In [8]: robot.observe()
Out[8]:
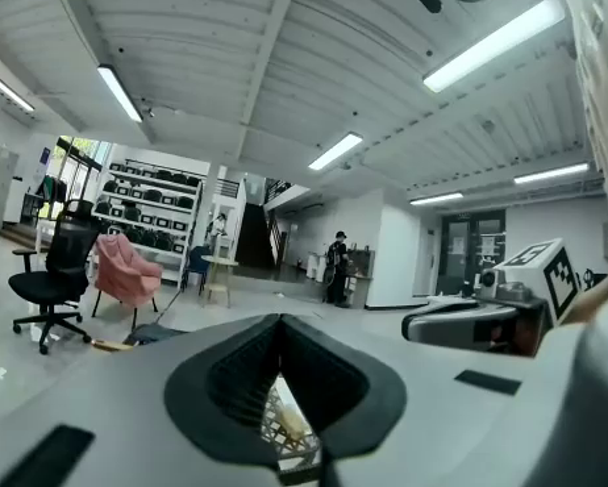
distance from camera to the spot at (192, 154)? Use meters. 3.51
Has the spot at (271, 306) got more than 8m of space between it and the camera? no
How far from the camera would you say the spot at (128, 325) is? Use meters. 1.52
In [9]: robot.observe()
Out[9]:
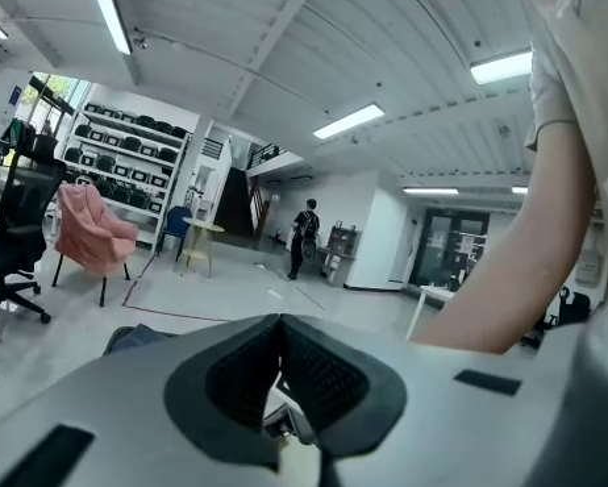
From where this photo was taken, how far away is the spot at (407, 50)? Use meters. 1.27
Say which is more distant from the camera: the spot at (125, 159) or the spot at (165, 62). spot at (125, 159)
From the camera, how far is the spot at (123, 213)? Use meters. 2.84
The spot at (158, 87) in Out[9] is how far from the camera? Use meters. 2.33
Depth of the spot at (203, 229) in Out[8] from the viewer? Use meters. 3.69
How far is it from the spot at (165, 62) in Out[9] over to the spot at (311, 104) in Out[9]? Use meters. 2.31
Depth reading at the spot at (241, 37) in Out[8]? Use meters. 1.20
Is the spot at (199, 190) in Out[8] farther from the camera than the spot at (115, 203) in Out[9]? yes
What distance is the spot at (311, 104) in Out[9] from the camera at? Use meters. 2.31
